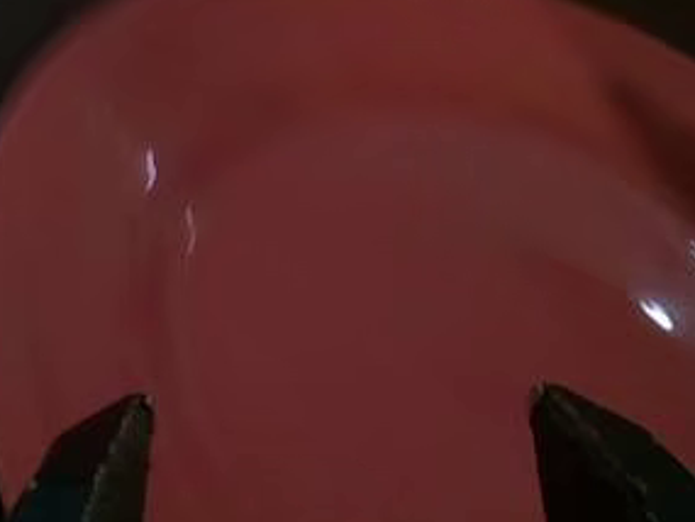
**Need depth of the plate at x=432, y=274 from the camera. Use centimetres. If it isn't there, say "None".**
21.0

**What depth would a depth sensor at the camera report for the spot at pixel x=188, y=371, in centimetres?**
15.8

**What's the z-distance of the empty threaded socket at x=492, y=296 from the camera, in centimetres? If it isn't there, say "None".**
None

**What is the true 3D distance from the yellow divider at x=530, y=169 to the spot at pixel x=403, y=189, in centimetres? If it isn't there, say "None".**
None

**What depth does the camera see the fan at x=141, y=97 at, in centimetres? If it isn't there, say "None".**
None

